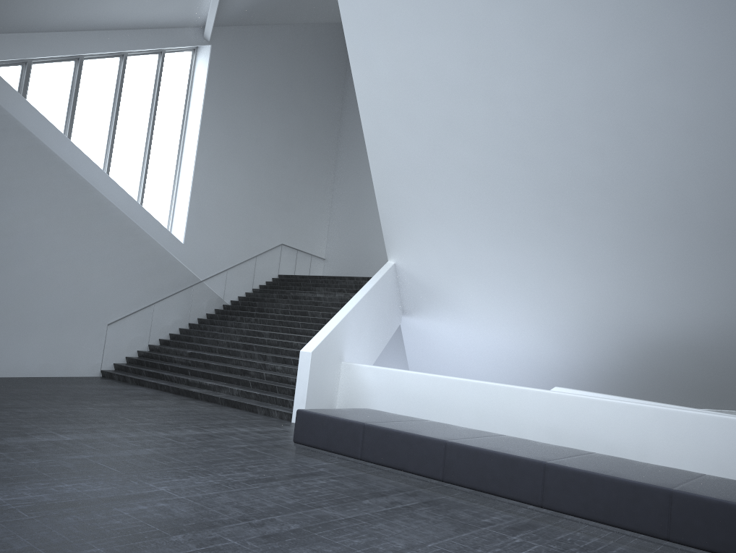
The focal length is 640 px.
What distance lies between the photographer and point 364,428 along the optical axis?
7.71 meters

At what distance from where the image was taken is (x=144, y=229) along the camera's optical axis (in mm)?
16621

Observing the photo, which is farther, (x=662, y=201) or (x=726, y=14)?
(x=662, y=201)

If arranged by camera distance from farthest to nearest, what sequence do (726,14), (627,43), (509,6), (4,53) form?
(4,53)
(509,6)
(627,43)
(726,14)

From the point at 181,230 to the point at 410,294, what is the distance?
6713 mm

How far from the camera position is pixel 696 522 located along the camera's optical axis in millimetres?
5388

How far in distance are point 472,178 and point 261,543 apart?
9.39 metres

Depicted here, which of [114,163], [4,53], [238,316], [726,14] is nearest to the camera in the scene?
[726,14]

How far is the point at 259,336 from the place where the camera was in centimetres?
1652

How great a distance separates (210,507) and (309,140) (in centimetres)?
2002

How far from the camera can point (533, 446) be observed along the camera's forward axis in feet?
23.9

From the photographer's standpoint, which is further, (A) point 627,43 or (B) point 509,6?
(B) point 509,6

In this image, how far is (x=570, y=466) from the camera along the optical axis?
20.3ft

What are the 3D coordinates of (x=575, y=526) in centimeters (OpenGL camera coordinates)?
(195, -235, -603)

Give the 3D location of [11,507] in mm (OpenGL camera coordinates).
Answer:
(-2705, -1751, -4857)

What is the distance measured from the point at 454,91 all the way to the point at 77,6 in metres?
8.13

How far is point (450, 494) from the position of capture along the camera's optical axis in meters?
6.89

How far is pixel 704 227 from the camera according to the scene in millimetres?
10002

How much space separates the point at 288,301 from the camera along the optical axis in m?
19.1

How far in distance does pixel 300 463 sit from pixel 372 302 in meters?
7.63

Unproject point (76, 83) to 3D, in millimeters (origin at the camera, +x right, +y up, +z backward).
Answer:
(-6825, 4508, -14992)

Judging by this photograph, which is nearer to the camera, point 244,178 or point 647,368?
point 647,368

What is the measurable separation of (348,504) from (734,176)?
23.4 feet
